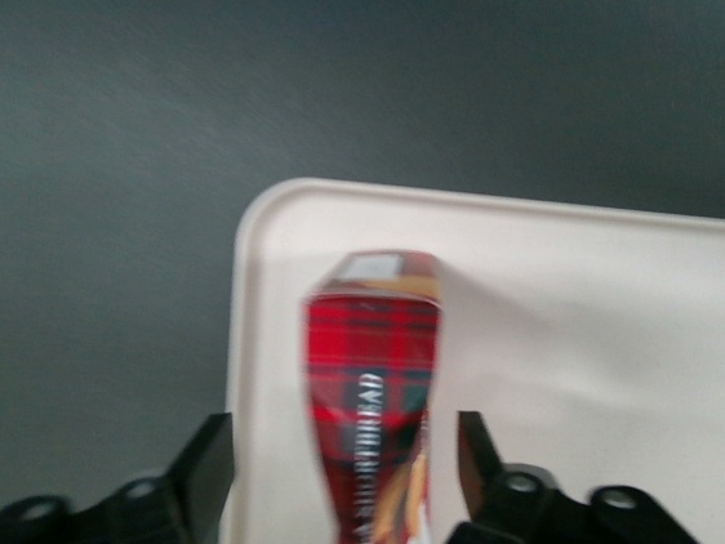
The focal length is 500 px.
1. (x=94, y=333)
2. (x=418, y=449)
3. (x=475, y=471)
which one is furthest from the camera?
(x=94, y=333)

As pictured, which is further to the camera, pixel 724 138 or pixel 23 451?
pixel 23 451

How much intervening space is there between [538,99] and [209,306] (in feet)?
0.626

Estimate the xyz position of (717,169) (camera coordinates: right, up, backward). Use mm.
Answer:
(169, 49, -231)

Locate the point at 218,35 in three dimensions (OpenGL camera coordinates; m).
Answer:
(-0.069, 0.114, -0.241)

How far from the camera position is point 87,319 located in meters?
0.262

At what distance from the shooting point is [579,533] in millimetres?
99

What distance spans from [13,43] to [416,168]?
0.207 m

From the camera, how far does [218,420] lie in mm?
147

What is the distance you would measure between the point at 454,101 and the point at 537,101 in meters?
0.039

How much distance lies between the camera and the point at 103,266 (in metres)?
0.258

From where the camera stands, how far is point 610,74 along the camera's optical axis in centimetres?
22.9

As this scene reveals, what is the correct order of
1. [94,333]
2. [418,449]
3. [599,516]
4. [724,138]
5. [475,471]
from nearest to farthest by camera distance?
[599,516], [475,471], [418,449], [724,138], [94,333]

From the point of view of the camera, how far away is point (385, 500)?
6.00 inches

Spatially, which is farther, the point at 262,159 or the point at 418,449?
the point at 262,159

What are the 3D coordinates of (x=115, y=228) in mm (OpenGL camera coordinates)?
(-125, 22, -256)

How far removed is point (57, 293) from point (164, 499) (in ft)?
0.638

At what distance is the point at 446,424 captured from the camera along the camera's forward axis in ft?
0.829

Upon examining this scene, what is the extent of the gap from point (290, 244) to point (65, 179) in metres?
0.119

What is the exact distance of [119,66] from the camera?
0.806ft

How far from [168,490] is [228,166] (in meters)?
0.170

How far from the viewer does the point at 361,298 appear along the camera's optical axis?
14.9cm

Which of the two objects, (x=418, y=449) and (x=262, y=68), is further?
(x=262, y=68)
